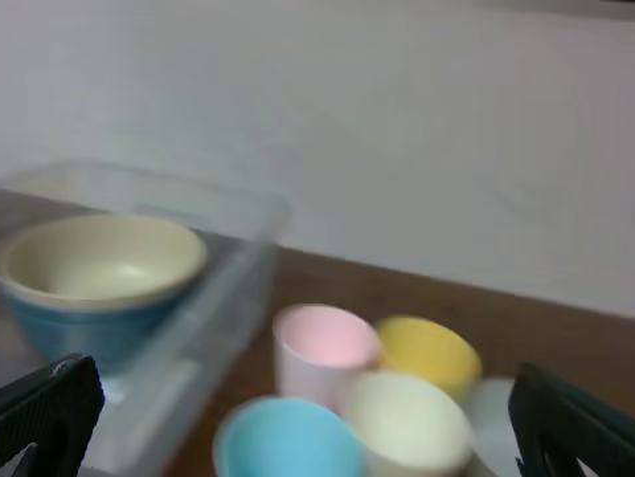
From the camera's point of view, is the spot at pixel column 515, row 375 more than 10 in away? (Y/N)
Y
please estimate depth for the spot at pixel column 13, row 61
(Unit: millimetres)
619
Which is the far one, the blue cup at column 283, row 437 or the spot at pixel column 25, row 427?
blue cup at column 283, row 437
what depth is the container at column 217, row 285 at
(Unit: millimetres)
278
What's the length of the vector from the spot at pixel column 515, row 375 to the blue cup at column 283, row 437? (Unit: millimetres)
290
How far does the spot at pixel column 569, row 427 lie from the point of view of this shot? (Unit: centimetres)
7.6
